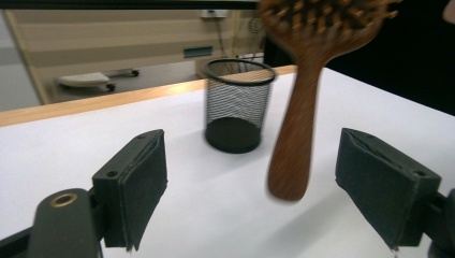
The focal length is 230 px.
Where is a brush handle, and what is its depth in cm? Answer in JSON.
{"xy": [291, 158], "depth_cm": 16.0}
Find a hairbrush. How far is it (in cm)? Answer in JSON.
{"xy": [320, 29], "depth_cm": 14.9}
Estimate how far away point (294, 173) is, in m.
0.16
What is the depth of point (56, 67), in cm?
117.5
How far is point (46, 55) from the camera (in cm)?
112.9
